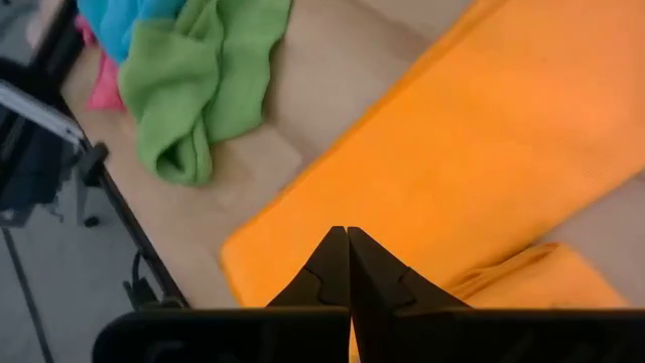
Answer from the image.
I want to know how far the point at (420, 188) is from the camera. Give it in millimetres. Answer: 249 millimetres, roughly.
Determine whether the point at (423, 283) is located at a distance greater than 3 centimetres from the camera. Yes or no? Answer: Yes
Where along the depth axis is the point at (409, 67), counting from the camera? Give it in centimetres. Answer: Close to 26.5 centimetres.
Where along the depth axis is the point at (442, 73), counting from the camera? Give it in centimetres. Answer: 25.2 centimetres or so.
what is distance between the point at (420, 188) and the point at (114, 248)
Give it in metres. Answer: Somewhere around 0.375 metres.
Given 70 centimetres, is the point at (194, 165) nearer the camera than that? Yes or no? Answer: Yes
